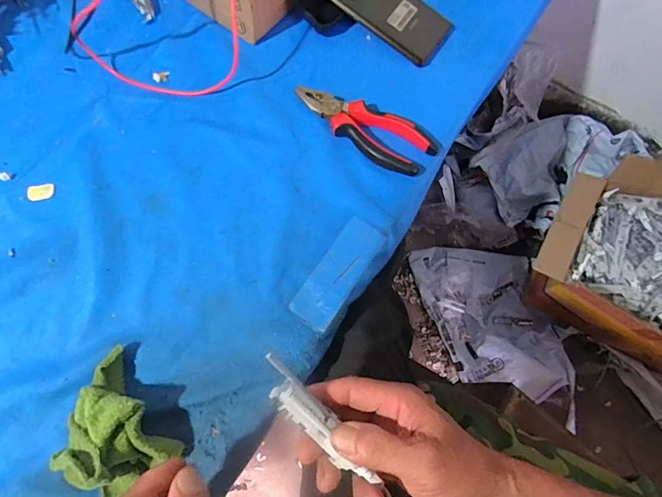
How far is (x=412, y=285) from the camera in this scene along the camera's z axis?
1.009m

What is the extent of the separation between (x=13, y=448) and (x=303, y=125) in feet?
1.283

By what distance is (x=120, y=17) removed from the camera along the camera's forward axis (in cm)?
47.4

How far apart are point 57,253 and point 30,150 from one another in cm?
13.2

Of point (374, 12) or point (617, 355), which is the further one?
point (617, 355)

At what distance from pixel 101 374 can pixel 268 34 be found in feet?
1.309

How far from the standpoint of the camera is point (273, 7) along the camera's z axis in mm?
445

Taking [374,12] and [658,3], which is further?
[658,3]

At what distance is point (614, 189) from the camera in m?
0.870

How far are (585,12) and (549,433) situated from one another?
0.733 metres

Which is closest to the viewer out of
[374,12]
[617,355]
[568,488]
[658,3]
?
[568,488]

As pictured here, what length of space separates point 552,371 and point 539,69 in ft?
2.129

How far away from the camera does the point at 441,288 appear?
993 mm

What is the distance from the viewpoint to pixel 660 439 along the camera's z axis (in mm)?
897

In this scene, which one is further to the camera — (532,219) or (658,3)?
(532,219)

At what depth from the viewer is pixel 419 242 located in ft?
3.485

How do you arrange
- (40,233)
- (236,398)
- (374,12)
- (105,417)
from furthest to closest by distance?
(374,12)
(40,233)
(236,398)
(105,417)

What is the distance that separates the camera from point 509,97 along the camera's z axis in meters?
0.845

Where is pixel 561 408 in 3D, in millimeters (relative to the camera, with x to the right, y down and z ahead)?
(494, 342, 839)

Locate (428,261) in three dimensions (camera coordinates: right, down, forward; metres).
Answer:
(0.254, 0.035, 1.027)

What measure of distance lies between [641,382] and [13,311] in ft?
3.849

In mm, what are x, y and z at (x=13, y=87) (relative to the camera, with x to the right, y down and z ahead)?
(-358, -182, 444)

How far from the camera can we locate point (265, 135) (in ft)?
1.387
